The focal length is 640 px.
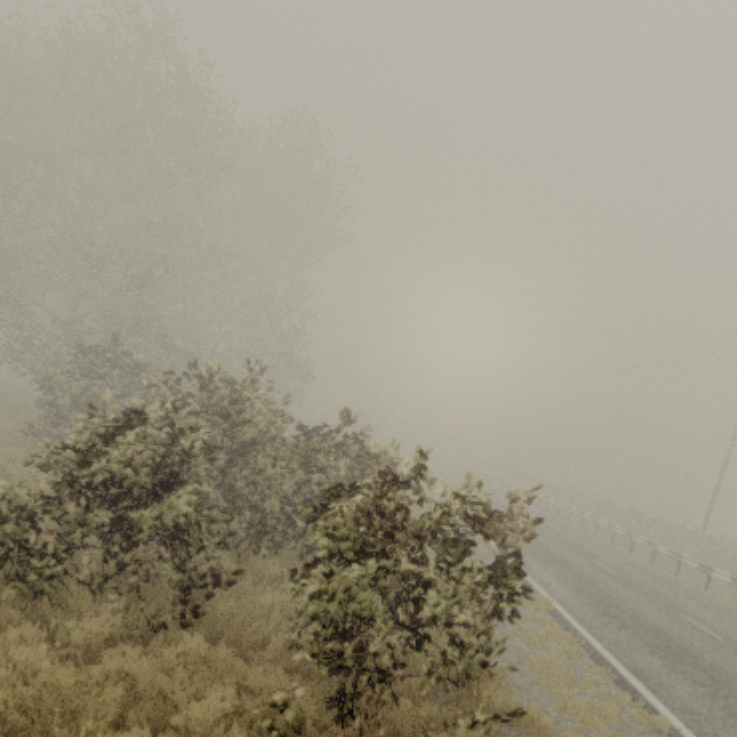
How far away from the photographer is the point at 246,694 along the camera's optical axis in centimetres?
696

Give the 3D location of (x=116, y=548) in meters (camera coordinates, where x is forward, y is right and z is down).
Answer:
(7.79, -2.96, 2.21)

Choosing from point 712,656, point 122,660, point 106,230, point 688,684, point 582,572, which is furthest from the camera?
point 106,230

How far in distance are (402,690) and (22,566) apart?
4623 mm

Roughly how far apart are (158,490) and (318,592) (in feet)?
10.2

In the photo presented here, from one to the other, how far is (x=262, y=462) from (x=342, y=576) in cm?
612

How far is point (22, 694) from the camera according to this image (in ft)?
17.7

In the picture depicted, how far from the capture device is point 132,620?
25.0ft

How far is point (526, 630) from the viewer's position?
11.0 meters

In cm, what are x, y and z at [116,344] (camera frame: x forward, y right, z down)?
(1966, -708, -46)

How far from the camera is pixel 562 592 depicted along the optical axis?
47.0 ft

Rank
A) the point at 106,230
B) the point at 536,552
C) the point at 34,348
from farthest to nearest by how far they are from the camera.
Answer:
the point at 106,230 → the point at 34,348 → the point at 536,552

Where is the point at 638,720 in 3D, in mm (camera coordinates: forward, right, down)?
(7733, 3663, 4797)

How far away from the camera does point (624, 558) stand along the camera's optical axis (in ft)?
73.9

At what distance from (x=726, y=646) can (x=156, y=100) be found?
2921 cm

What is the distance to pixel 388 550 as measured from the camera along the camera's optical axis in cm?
642

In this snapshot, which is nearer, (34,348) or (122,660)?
(122,660)

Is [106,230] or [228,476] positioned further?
[106,230]

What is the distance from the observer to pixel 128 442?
27.0ft

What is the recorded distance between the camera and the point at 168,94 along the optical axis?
29.1 m

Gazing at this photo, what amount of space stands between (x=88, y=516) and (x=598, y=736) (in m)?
6.63

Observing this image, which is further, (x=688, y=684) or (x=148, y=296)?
(x=148, y=296)

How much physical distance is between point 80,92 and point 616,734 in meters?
29.4
